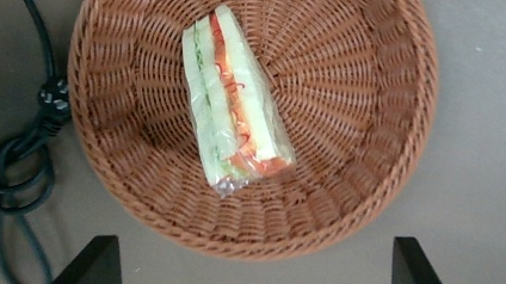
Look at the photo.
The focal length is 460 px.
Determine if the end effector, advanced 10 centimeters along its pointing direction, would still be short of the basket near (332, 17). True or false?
true
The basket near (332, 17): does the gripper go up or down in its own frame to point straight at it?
up
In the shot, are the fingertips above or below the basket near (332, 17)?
below
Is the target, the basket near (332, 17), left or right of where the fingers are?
right
